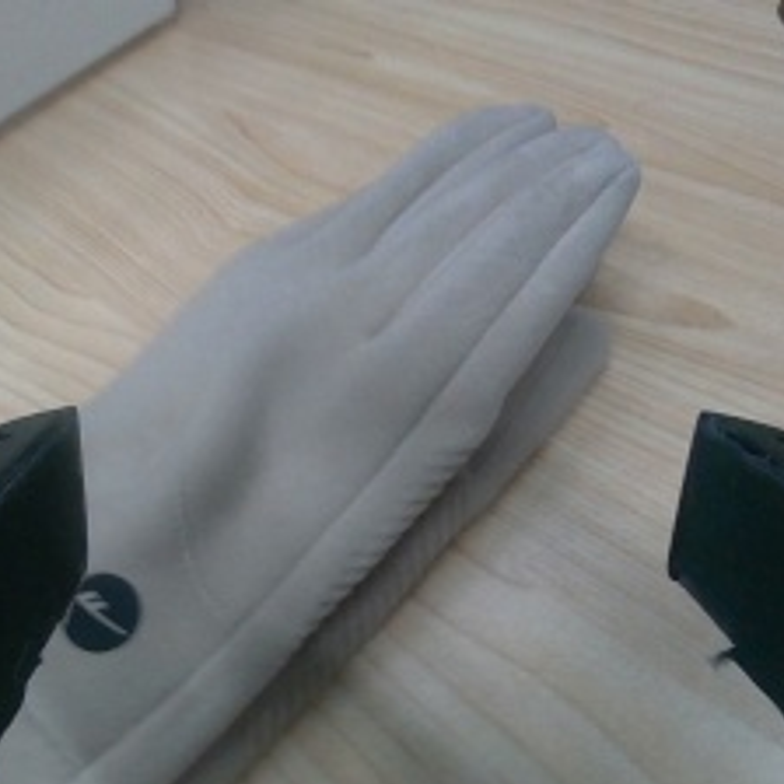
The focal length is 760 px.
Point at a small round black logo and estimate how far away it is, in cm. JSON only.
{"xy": [106, 603], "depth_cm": 15.3}
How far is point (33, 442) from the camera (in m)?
0.09
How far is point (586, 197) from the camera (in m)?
0.17
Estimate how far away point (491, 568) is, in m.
0.17
